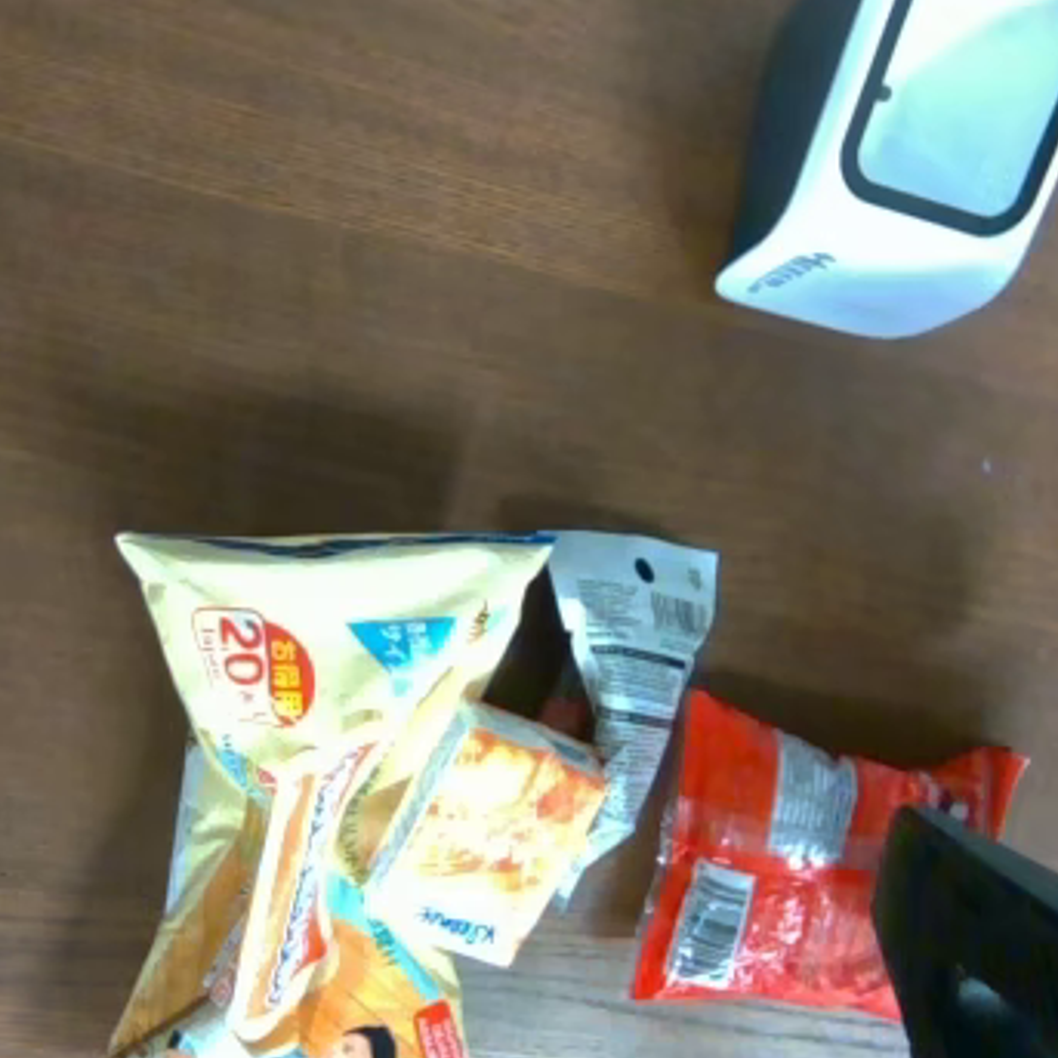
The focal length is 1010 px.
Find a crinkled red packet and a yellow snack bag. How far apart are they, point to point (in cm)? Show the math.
Crinkled red packet: at (775, 831), depth ≈ 34.7 cm
Yellow snack bag: at (337, 633), depth ≈ 28.6 cm
Difference in the image plane ≈ 16.7 cm
Depth difference = 34.7 − 28.6 = 6.1 cm
Total distance = √(difference in the image plane² + depth difference²) = √(16.7² + 6.1²) = 17.8 cm
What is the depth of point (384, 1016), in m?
0.315
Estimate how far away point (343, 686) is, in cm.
28.0
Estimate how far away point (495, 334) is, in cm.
36.4
